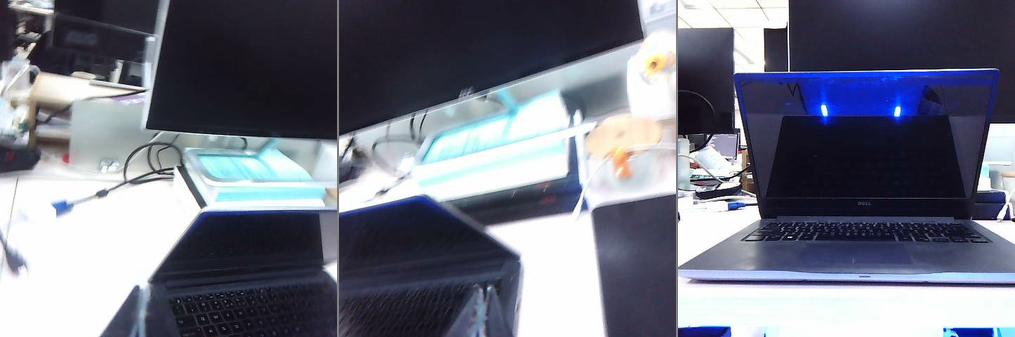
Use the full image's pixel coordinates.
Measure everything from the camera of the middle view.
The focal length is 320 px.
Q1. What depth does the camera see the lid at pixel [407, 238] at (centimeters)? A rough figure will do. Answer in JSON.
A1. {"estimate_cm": 33}

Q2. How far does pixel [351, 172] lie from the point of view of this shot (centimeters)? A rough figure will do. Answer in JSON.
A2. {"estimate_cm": 82}

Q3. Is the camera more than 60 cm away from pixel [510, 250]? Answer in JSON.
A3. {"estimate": false}

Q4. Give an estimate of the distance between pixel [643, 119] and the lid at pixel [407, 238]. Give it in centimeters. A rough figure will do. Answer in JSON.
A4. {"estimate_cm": 35}

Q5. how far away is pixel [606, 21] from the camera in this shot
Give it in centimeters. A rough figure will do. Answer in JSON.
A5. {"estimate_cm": 41}

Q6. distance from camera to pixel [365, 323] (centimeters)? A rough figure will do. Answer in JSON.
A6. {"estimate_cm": 42}

